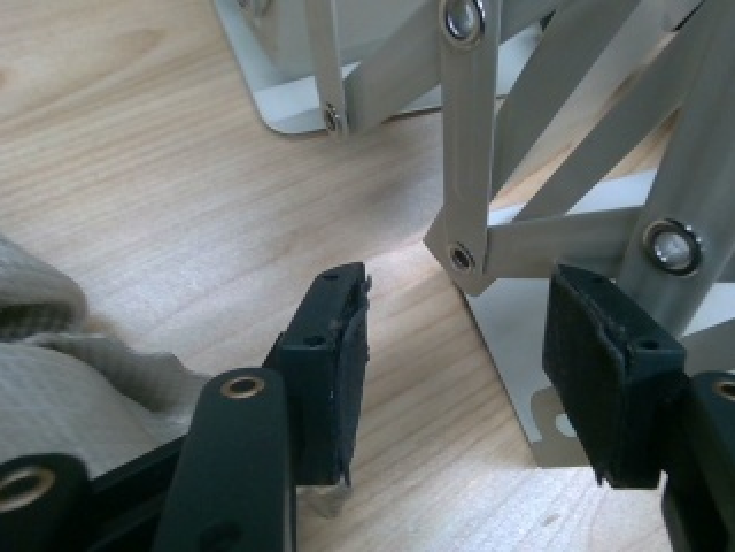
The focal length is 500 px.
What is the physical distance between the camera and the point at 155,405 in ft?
0.397

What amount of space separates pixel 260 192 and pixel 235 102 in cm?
3.7

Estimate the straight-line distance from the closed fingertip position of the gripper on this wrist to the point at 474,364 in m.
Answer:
0.054

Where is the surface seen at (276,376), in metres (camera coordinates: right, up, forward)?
(-0.013, -0.015, 0.075)

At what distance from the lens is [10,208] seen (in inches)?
5.96

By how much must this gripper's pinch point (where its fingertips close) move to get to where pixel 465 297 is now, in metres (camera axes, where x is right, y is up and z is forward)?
(0.014, 0.000, 0.055)

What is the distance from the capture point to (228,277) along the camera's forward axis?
0.156m

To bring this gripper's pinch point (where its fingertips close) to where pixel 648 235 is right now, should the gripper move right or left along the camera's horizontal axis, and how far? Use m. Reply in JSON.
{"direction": "right", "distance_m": 0.023}

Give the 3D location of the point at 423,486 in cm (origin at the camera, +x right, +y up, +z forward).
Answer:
(1.7, -6.1, 14.4)

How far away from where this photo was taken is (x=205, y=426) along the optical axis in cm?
6.5

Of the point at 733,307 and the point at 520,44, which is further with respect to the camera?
the point at 520,44

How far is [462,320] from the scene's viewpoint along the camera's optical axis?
165mm

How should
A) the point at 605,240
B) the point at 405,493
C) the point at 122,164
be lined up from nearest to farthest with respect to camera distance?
the point at 605,240, the point at 405,493, the point at 122,164

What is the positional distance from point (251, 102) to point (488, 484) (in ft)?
0.492

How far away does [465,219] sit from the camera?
120 millimetres

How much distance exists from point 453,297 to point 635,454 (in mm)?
99

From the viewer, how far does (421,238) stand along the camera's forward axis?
0.173 metres

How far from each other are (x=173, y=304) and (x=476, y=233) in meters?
0.090

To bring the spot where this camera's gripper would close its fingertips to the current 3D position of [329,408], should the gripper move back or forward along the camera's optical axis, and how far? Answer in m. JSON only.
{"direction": "back", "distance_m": 0.034}

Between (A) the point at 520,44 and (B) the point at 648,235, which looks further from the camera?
(A) the point at 520,44

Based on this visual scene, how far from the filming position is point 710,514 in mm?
59

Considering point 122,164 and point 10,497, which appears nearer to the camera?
point 10,497

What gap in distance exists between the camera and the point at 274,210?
0.166 m

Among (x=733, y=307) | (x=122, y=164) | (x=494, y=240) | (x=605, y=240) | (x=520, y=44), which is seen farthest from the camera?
(x=520, y=44)

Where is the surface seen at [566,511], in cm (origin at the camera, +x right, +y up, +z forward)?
(6.1, -7.3, 14.8)

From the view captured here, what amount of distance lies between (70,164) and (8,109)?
2.6cm

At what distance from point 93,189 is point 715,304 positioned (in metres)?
0.226
